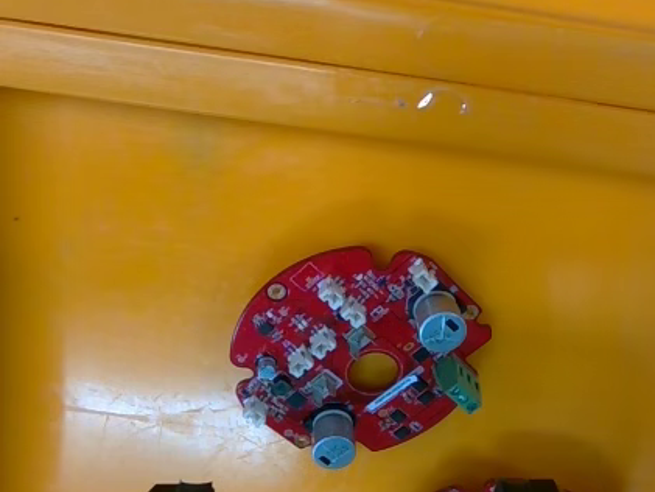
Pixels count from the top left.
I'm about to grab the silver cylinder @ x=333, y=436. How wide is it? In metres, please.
0.015 metres
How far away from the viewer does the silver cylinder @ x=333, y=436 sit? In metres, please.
0.219 metres
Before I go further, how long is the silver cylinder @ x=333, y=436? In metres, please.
0.021 metres
